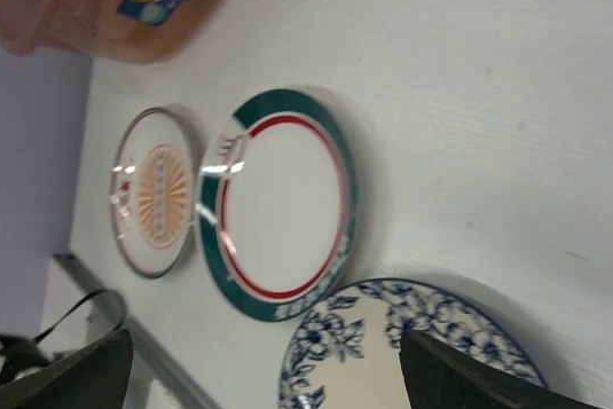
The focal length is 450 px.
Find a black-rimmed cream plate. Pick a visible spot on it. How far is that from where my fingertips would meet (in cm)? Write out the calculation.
Where the fingertips would meet: pixel (263, 342), depth ≈ 14.9 cm
Black-rimmed cream plate: pixel (152, 181), depth ≈ 55.5 cm
Ahead = object depth − fingertip depth = 55.5 − 14.9 = 40.6 cm
Right of the fingertips ≈ -14.1 cm
Down from the fingertips ≈ -13.4 cm
Total distance = √(ahead² + right² + down²) = √(40.6² + (-14.1)² + (-13.4)²) = 45.0 cm
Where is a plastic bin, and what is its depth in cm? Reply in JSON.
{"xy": [81, 22], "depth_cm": 41.2}
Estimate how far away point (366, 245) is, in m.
0.339
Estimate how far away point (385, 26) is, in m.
0.321
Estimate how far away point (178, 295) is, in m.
0.529
